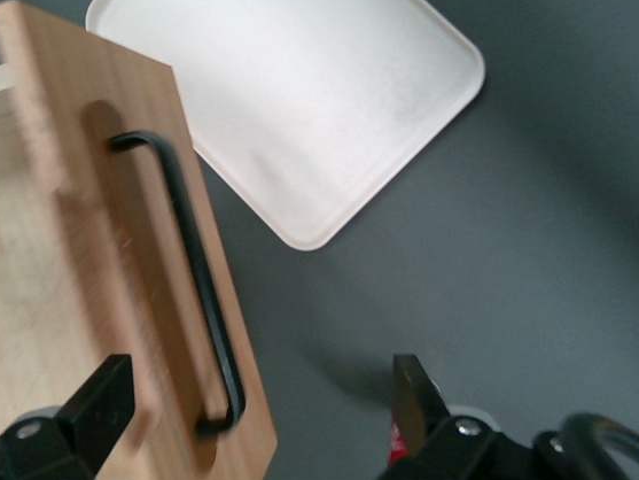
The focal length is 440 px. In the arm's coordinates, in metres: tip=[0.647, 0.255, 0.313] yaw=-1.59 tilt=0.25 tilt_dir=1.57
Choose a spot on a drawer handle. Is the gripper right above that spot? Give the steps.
Drawer handle: pixel (208, 427)
Where the gripper would land: (357, 218)
Offset right in the picture ≈ -0.037 m
Offset up in the picture ≈ -0.052 m
Picture right, in the arm's axes = (cos(yaw), sin(yaw)) = (cos(-1.59), sin(-1.59)) = (-0.019, -1.000)
Picture up, in the arm's axes = (-sin(yaw), cos(yaw)) = (1.000, -0.019)
Move = offset right × picture right + offset up × picture up = -0.037 × (-0.019, -1.000) + (-0.052) × (1.000, -0.019) = (-0.051, 0.038) m
Goal = tip + move = (0.647, 0.255) + (-0.051, 0.038) = (0.596, 0.293) m
Length of the move = √((-0.051)² + 0.038²) = 0.064 m
Lined up (within 0.02 m)? 0.064 ≥ 0.02, so no
